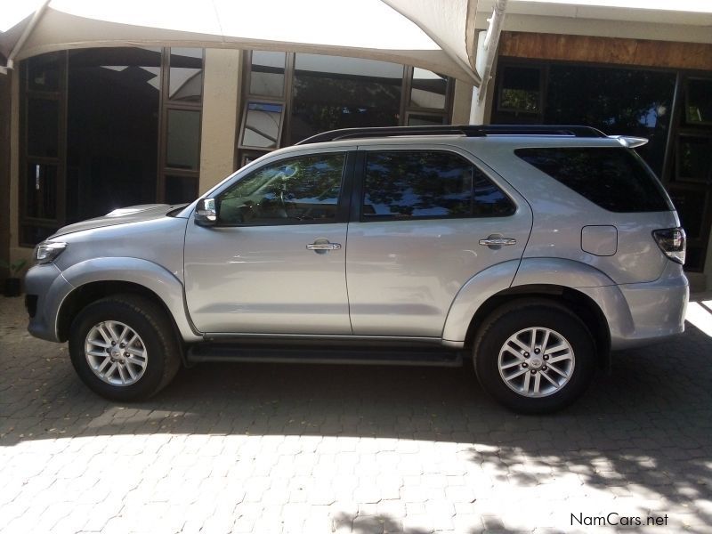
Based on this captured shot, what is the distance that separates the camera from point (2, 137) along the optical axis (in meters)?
8.03

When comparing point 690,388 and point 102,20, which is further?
point 102,20

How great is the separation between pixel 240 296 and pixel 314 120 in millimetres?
4715

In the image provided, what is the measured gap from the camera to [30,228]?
877cm

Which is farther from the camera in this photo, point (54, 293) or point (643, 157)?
point (643, 157)

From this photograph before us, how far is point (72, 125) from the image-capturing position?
28.2 ft

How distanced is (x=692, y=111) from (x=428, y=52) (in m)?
4.39

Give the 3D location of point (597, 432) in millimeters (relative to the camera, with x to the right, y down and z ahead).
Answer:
(1632, 1121, 4145)

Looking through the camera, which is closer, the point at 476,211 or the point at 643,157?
the point at 476,211

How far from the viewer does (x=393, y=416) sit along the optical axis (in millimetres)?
4414

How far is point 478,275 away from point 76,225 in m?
3.11

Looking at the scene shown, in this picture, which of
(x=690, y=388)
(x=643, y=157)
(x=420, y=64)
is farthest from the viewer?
(x=643, y=157)

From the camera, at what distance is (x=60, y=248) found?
455 cm

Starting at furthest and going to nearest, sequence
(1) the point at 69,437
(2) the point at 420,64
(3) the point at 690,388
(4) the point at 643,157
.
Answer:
(4) the point at 643,157
(2) the point at 420,64
(3) the point at 690,388
(1) the point at 69,437

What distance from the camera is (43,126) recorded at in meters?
8.62

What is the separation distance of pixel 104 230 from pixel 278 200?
1.31 metres

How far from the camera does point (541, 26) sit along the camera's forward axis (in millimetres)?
7910

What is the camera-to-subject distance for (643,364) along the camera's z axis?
5441 millimetres

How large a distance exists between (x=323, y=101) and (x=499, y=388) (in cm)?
546

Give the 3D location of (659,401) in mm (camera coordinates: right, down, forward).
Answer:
(2310, 1025, 4664)

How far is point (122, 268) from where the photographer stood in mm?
4387

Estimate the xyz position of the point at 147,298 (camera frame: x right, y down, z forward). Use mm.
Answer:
(-1541, 233, 4531)

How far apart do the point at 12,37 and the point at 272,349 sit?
13.8 ft
